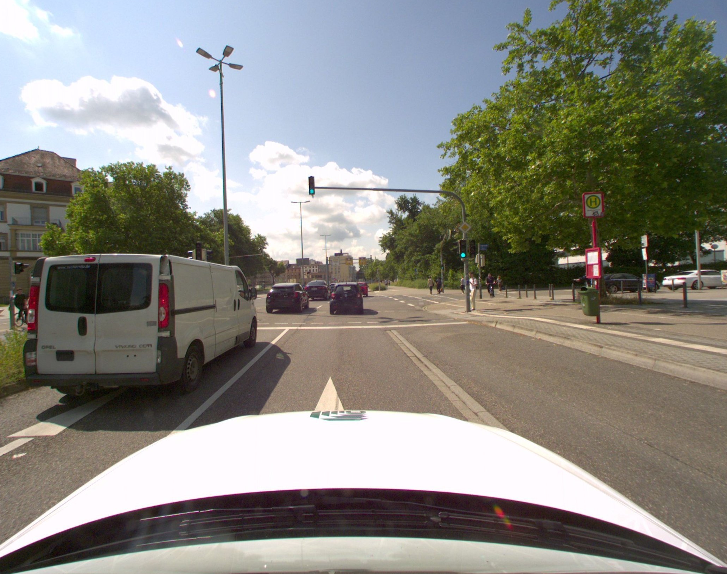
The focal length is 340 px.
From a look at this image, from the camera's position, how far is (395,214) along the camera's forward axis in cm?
7188

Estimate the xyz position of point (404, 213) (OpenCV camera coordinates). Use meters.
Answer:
(8.47, -15.67, 74.00)

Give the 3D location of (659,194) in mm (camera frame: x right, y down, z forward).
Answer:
(9788, -3046, 12298)

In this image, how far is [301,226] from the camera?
45026mm

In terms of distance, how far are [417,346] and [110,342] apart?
6.04 metres

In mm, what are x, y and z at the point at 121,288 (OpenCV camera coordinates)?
(-4357, 33, 5752)

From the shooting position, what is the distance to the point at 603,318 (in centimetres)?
973

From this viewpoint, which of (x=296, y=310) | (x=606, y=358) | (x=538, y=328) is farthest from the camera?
(x=296, y=310)

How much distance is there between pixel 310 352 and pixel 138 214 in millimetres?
40649

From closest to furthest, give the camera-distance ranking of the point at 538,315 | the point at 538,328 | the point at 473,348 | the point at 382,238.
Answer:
the point at 473,348
the point at 538,328
the point at 538,315
the point at 382,238

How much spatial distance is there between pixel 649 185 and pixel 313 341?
11.8 meters

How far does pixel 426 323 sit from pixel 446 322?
30.7 inches

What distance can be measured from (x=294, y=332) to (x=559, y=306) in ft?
35.0

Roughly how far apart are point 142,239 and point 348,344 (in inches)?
1312

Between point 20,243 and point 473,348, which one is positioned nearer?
point 473,348

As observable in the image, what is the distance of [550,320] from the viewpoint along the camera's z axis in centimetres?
997

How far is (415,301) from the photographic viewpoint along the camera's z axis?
24500 mm

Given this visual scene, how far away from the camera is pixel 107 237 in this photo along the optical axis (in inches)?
1215

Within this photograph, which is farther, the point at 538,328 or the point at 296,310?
the point at 296,310

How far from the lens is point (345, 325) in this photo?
12.1 metres

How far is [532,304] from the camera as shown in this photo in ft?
54.3

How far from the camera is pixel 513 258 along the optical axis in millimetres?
39187

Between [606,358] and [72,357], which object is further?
[606,358]
